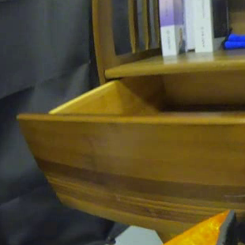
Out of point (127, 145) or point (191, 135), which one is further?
point (127, 145)

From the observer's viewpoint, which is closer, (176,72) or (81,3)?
(176,72)

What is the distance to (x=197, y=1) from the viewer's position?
0.410 meters

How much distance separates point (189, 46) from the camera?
1.622 feet

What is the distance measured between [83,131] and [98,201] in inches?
3.42

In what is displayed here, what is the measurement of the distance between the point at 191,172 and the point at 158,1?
17.26 inches

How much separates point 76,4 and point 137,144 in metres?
0.871

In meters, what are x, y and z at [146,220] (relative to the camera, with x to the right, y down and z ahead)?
(0.013, 0.100, 0.224)

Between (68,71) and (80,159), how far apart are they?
28.46 inches

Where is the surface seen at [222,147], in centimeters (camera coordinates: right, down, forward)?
(5.9, 1.7, 14.6)

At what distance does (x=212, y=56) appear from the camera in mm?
354

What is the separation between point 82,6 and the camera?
886mm

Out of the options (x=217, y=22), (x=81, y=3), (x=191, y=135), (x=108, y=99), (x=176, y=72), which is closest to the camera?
(x=191, y=135)

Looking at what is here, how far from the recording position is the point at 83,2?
0.885 metres

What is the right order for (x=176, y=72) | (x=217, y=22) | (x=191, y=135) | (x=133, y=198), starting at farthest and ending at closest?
(x=217, y=22) → (x=176, y=72) → (x=133, y=198) → (x=191, y=135)

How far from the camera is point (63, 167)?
26.4 cm

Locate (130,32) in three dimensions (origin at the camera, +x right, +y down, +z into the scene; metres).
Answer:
(0.001, -0.185, 0.464)

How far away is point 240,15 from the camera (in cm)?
52.9

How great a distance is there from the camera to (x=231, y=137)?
13.9 centimetres

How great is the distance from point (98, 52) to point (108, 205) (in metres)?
0.253

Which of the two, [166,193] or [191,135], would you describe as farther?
[166,193]

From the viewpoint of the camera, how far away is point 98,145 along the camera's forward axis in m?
0.212

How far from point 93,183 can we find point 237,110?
30.8 cm
